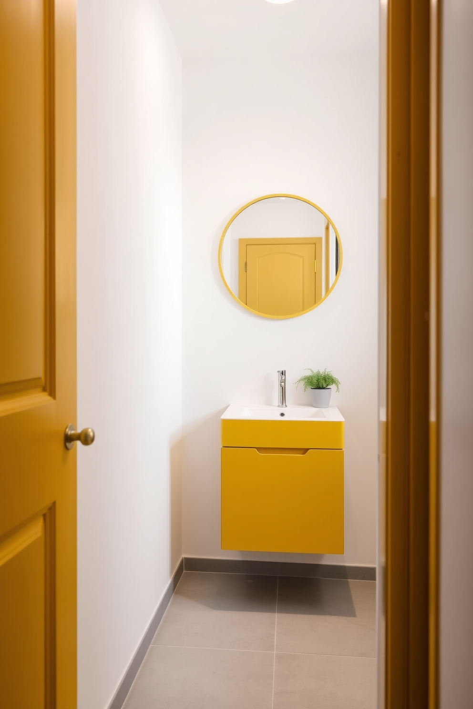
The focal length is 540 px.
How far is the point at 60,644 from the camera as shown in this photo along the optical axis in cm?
109

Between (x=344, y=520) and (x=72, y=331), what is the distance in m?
2.09

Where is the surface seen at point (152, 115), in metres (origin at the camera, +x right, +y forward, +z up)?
(-0.34, 2.21, 0.98)

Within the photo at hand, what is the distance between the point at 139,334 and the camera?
6.70 ft

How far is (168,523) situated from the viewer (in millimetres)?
2525

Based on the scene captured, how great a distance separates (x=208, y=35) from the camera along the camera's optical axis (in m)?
2.59

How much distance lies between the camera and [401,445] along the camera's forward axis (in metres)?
0.94

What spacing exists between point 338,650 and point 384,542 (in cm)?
136

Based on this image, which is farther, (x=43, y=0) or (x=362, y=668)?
(x=362, y=668)

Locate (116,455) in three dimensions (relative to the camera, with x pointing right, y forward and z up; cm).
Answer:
(-38, 174, -32)

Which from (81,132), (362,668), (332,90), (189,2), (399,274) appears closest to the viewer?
(399,274)

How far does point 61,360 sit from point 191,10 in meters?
2.02

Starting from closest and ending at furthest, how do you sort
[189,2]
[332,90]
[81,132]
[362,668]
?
[81,132] < [362,668] < [189,2] < [332,90]

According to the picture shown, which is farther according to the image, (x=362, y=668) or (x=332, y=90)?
(x=332, y=90)

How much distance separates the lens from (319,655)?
2.05 m

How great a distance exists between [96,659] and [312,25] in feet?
8.84

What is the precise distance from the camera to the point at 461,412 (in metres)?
0.73

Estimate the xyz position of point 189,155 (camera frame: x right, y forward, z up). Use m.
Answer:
(-0.25, 2.85, 1.05)

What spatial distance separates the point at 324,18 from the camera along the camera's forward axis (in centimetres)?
246

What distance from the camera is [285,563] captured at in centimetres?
278

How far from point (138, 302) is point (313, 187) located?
1.29 metres

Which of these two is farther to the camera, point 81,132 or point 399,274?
point 81,132

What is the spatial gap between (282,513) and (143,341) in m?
1.00
